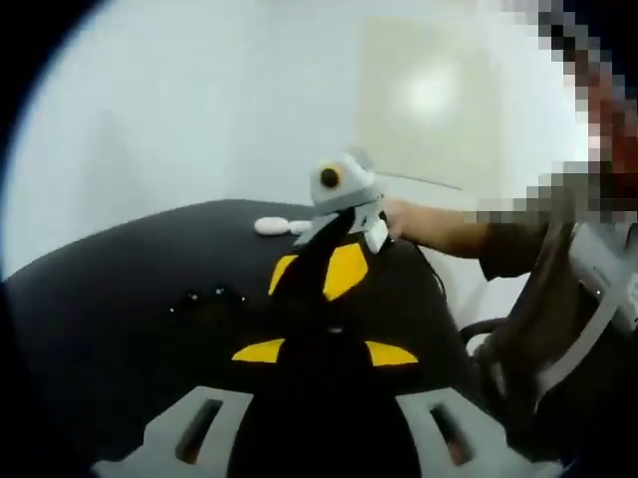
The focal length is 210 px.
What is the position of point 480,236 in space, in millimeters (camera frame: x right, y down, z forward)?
(245, -15, 267)

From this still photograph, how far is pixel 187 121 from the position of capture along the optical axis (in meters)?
0.497

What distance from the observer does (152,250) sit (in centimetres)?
23.6

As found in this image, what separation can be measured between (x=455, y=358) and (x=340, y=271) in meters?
0.108

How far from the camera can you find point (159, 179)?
466 mm

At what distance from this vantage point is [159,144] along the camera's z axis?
0.419 m

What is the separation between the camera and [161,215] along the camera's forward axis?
450 millimetres

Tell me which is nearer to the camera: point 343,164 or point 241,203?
point 343,164

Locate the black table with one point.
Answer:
(110,299)

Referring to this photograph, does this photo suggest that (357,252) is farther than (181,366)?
Yes

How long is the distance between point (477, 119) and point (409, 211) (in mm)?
618

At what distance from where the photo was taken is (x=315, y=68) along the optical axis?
1.932 ft

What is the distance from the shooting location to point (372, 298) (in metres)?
0.194

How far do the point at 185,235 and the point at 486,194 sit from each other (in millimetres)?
904

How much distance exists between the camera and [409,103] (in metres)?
0.567

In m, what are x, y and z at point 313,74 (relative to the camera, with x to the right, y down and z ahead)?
(-0.045, -0.646, 0.599)

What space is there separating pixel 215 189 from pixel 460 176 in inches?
36.24

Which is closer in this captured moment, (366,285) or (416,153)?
(366,285)
